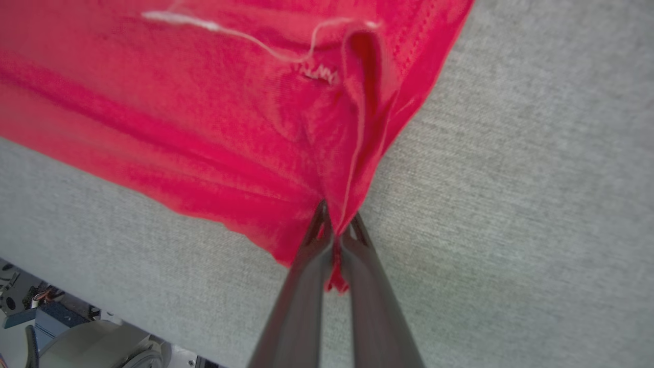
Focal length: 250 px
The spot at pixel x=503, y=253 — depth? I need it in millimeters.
88 millimeters, roughly.
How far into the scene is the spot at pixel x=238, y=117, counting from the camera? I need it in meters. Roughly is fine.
Approximately 0.09 meters.
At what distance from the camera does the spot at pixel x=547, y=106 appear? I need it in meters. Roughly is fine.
0.08 meters or so.
